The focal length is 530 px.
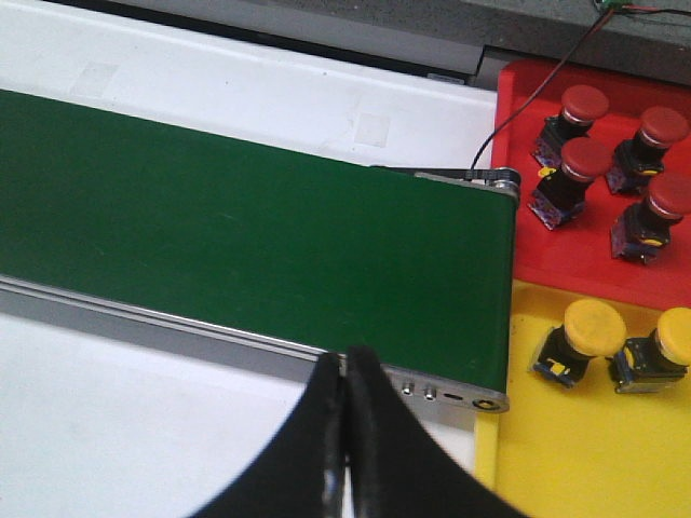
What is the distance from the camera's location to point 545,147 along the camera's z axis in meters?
0.481

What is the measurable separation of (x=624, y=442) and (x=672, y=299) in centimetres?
13.0

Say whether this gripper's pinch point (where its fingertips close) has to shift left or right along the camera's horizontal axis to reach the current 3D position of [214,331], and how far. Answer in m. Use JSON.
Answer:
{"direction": "left", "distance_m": 0.082}

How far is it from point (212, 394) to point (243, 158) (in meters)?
0.171

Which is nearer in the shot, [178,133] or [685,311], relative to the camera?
[685,311]

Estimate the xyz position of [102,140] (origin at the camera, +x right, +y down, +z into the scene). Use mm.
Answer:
(-178, -78, 397)

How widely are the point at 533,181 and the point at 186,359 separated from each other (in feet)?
1.103

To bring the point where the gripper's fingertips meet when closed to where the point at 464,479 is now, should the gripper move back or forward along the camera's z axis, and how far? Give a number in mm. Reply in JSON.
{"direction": "back", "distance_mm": 49}

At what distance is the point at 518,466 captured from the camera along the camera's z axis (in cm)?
35.6

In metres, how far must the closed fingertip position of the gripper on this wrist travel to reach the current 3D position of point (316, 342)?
0.210

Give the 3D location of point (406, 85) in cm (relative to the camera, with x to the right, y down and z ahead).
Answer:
(6.6, -16.5, 54.8)

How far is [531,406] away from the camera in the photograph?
0.377m

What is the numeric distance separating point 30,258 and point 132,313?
0.076 meters

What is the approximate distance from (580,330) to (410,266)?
0.362 feet

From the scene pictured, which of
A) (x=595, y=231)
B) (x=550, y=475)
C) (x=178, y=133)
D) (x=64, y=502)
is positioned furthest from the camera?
(x=595, y=231)

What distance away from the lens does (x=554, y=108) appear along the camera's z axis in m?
0.538

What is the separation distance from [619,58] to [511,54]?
94 millimetres

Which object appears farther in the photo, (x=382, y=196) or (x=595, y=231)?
(x=595, y=231)

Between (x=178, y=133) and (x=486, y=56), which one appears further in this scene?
(x=486, y=56)

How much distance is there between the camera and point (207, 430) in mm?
359

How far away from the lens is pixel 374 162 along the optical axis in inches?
19.42

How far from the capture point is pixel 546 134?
0.475 m

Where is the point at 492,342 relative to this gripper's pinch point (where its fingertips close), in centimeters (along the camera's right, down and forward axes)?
(9.0, 2.7, 21.2)

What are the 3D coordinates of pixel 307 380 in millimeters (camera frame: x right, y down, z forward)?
(-25, 95, 378)

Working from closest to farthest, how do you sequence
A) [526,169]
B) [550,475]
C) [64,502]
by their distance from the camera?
1. [64,502]
2. [550,475]
3. [526,169]

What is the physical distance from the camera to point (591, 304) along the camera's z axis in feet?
1.105

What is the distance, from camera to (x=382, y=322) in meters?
0.333
